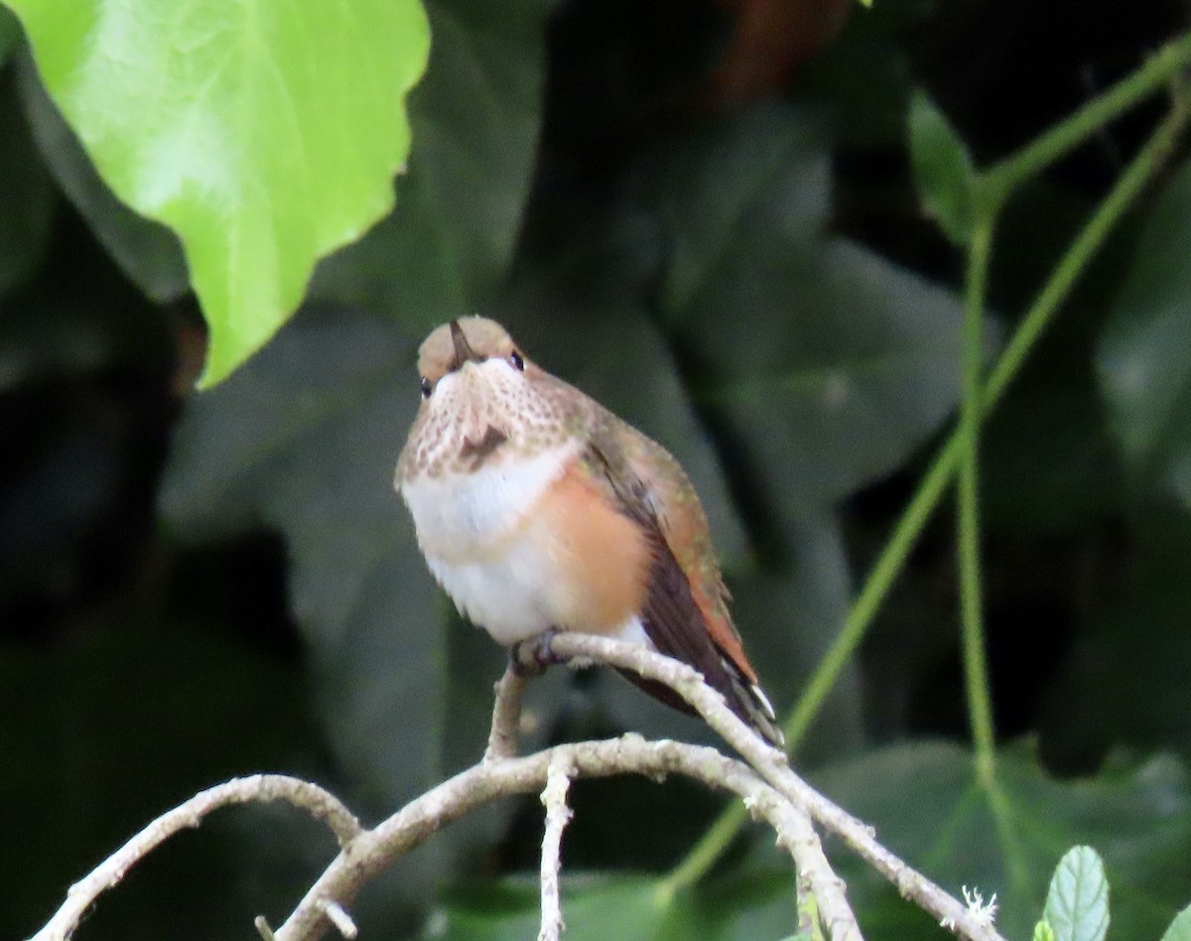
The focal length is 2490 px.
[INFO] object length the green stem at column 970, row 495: 0.08 m.
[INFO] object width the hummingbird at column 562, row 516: 0.03 m.
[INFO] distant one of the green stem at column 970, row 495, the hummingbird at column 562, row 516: The green stem.
